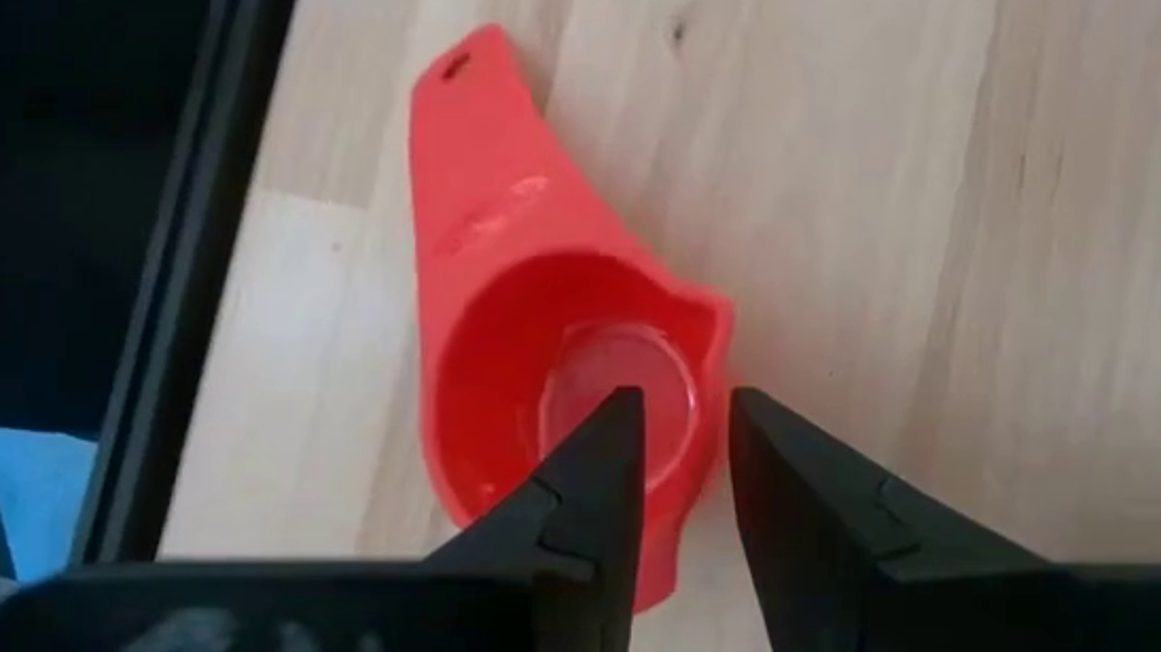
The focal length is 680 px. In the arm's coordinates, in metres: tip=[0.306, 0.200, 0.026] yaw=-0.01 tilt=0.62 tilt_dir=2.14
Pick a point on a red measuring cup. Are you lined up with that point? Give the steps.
Red measuring cup: at (511, 320)
Spot straight below the gripper: (721, 412)
Offset right in the picture ~ -0.044 m
Offset up in the picture ~ 0.019 m
Picture right, in the arm's axes = (cos(yaw), sin(yaw)) = (cos(-0.01), sin(-0.01)) = (1.000, -0.010)
Picture up, in the arm's axes = (-sin(yaw), cos(yaw)) = (0.010, 1.000)
Move = offset right * picture right + offset up * picture up = -0.044 * (1.000, -0.010) + 0.019 * (0.010, 1.000) = (-0.044, 0.019) m
Target = tip + move = (0.306, 0.200) + (-0.044, 0.019) = (0.262, 0.219) m
Length of the move = sqrt((-0.044)**2 + 0.019**2) = 0.048 m
Lined up (within 0.02 m)? 0.048 >= 0.02, so no
